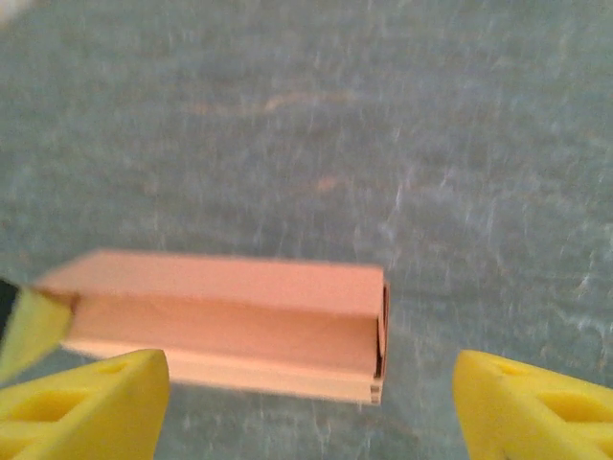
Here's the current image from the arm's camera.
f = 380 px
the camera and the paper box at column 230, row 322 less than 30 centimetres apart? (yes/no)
Yes
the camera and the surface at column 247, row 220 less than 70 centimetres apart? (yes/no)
Yes
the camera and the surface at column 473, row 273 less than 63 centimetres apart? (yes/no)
Yes
